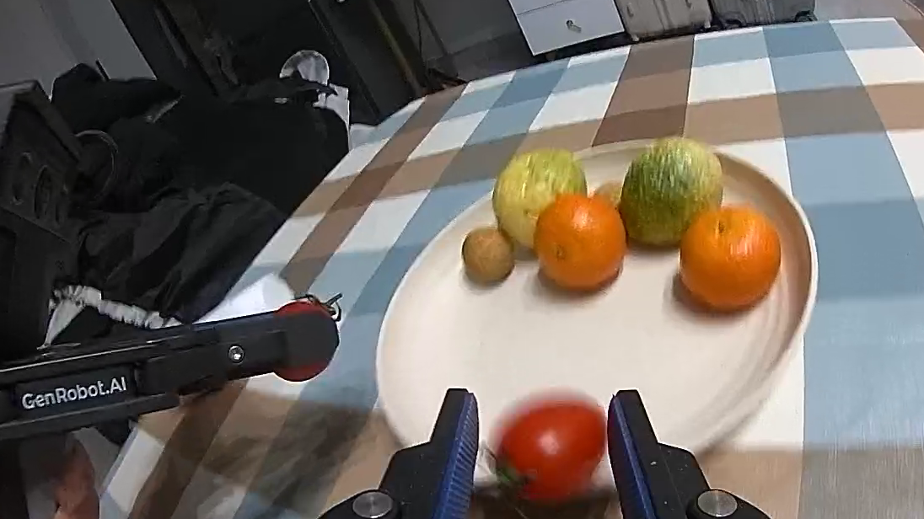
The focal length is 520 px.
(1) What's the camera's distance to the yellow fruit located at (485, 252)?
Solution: 25.9 cm
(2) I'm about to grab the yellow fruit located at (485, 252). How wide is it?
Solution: 2.6 cm
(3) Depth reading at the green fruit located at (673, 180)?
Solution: 21.4 cm
